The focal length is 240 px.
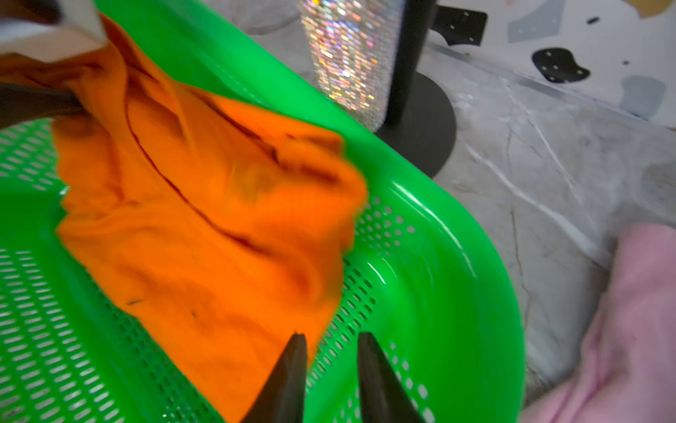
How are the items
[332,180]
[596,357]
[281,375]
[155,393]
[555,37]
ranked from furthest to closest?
[555,37] > [155,393] > [596,357] > [332,180] > [281,375]

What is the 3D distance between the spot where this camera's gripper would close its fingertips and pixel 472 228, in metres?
0.07

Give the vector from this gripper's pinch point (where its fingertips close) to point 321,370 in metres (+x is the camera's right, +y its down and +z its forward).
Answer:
(-0.009, 0.062, 0.083)

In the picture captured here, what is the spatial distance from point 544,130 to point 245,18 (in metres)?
0.33

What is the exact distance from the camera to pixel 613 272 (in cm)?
16.5

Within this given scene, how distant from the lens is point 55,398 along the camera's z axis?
0.16 meters

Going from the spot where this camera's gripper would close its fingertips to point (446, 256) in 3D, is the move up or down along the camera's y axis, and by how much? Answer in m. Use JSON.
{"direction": "up", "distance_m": 0.031}

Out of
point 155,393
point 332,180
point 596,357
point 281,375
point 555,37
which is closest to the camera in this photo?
point 281,375

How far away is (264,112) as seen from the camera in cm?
13.3

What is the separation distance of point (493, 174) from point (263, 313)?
0.680 feet

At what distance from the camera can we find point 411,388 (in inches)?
4.95

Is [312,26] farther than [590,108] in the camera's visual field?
No

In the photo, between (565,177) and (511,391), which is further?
(565,177)

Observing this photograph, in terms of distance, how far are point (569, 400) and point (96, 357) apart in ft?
1.09

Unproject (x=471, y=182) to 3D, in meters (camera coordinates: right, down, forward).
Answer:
(0.118, -0.021, 0.201)

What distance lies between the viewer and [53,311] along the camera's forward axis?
0.616 ft

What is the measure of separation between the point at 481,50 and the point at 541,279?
0.21 metres

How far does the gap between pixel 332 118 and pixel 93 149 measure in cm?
18.6

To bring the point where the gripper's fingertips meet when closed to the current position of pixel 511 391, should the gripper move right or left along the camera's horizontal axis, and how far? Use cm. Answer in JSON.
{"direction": "right", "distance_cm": 6.4}

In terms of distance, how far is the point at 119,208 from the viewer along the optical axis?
0.587 feet

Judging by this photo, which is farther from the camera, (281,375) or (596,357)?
(596,357)

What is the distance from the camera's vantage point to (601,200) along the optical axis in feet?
0.61

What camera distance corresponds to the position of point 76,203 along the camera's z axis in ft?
0.62

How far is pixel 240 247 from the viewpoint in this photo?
135 mm

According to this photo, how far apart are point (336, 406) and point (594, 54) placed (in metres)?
0.34

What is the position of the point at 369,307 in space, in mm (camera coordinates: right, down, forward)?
(28, 71, 185)

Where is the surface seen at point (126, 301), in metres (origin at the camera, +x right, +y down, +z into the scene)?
(-0.156, 0.065, 0.178)
